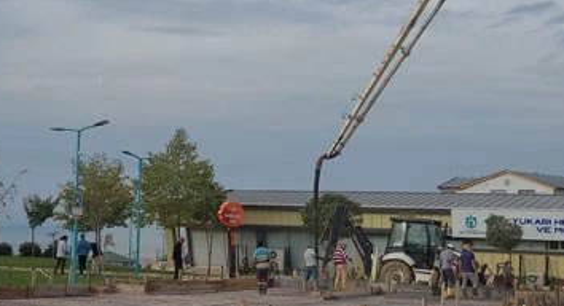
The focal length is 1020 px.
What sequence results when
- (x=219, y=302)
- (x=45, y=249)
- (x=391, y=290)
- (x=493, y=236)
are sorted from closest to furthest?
(x=219, y=302)
(x=391, y=290)
(x=493, y=236)
(x=45, y=249)

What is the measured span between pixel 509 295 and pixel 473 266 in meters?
4.68

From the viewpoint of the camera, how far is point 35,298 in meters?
23.6

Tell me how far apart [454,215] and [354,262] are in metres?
5.98

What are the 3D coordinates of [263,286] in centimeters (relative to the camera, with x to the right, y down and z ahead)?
(-53, 384, 2923)

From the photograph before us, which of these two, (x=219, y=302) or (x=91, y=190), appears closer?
(x=219, y=302)

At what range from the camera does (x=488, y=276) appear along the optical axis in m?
35.5

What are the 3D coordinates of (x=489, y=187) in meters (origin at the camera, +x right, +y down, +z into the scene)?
(13.58, 2.26, 66.82)

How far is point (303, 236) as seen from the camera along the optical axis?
54039 mm

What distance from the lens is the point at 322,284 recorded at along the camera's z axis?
31.8 metres

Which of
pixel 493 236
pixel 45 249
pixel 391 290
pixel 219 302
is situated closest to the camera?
pixel 219 302

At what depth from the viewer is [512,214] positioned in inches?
1848

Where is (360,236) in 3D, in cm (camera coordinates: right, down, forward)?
(279, 296, 3599)

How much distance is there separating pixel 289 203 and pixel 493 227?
1326 centimetres

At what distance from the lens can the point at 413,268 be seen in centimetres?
3249

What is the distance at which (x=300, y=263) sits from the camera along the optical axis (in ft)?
179

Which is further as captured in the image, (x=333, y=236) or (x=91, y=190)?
(x=91, y=190)

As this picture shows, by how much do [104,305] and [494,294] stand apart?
1316 cm

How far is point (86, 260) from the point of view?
107 ft

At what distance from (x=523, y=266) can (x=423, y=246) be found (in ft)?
48.4

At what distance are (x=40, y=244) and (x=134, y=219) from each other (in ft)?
38.9

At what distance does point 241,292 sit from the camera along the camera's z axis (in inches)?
1169
